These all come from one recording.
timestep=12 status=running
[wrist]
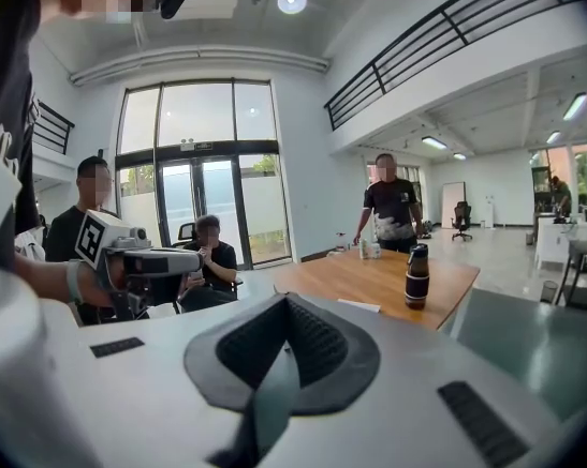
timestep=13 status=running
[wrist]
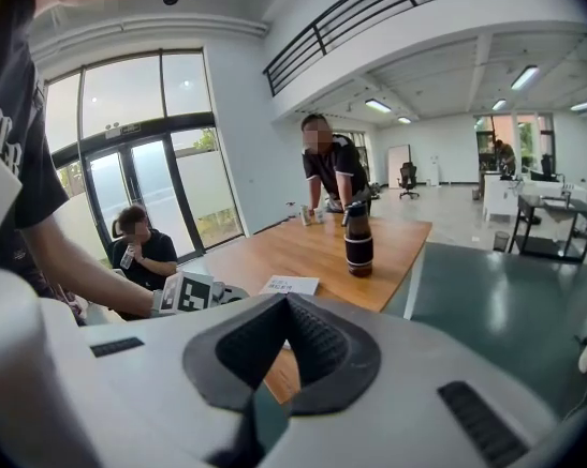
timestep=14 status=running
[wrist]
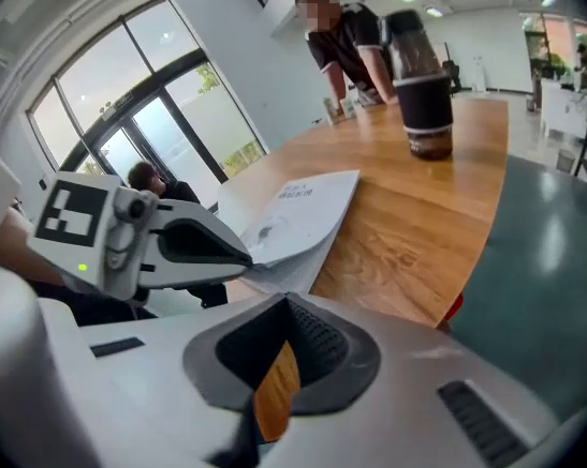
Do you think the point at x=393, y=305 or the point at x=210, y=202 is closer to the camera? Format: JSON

{"result": "point at x=393, y=305"}

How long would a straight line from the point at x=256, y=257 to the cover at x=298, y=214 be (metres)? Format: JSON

{"result_m": 0.10}

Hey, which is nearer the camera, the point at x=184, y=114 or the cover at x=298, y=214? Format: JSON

{"result": "cover at x=298, y=214"}

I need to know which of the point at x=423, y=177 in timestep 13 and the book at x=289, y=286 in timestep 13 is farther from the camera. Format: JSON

{"result": "point at x=423, y=177 in timestep 13"}

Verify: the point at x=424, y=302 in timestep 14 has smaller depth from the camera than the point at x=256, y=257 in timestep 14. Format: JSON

{"result": true}

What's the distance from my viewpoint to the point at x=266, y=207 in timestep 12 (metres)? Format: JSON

{"result_m": 3.41}

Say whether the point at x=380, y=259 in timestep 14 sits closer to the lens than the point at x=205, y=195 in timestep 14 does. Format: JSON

{"result": true}

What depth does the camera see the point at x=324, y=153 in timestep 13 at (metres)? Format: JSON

{"result_m": 1.11}

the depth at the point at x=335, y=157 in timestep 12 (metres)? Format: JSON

{"result_m": 3.54}

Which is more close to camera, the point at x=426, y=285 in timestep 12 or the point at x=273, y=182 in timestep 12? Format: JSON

{"result": "point at x=426, y=285 in timestep 12"}

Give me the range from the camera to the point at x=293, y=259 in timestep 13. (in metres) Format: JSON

{"result_m": 0.76}

